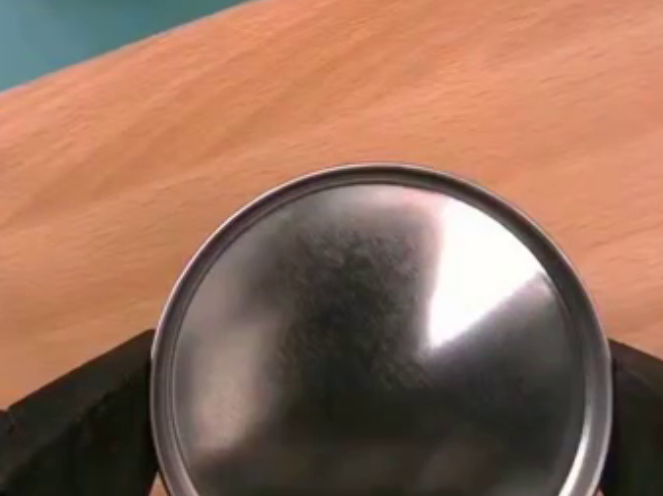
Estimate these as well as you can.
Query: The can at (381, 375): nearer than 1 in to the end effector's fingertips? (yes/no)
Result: yes
